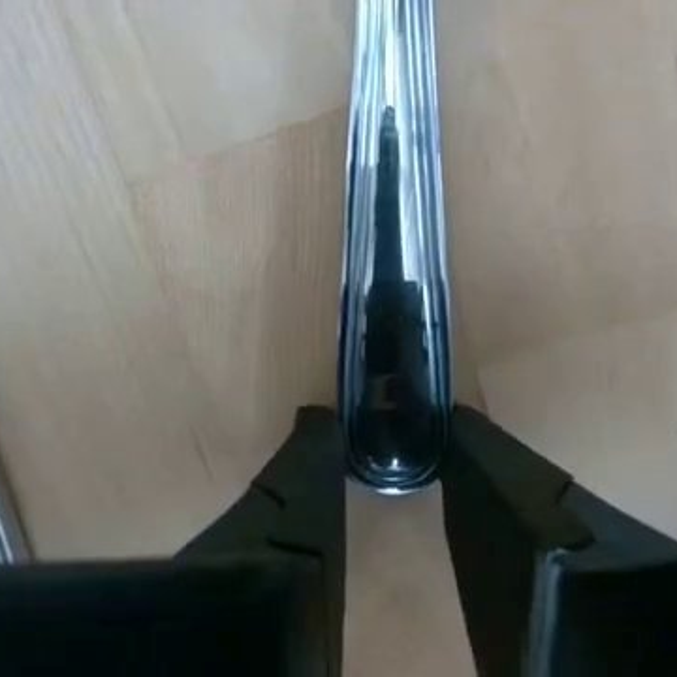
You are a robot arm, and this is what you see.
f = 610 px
Check whether the handle at (390, 442) sits less than 2.8 centimetres away from the jaw tips. Reply YES or NO.
YES.

